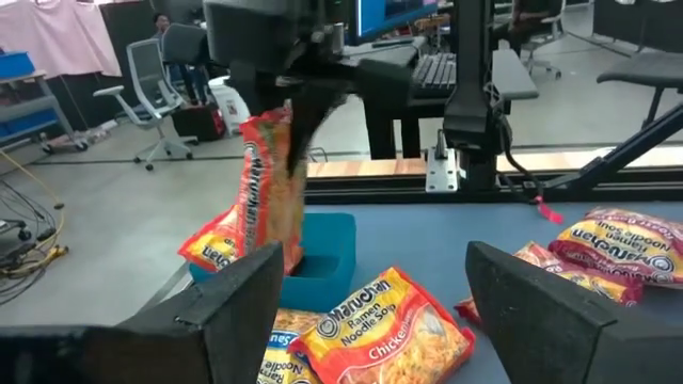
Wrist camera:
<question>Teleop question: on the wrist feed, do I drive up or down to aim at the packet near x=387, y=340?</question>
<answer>down</answer>
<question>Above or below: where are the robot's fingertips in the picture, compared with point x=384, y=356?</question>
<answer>above</answer>
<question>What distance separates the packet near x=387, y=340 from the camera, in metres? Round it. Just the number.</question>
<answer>0.31</answer>
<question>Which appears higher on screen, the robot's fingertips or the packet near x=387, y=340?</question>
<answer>the robot's fingertips</answer>
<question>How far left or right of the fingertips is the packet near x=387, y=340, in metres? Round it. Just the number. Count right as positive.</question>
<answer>+0.03</answer>
